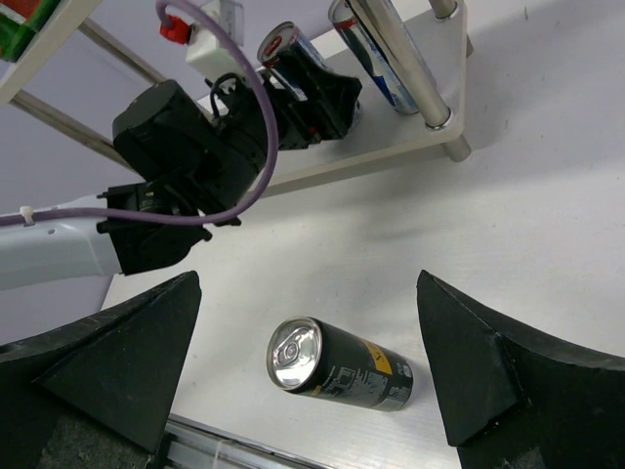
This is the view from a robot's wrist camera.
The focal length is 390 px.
Question: In the real world, how wide is the black can at x=317, y=361 in cm? Roughly is fine. Just the number.
Answer: 5

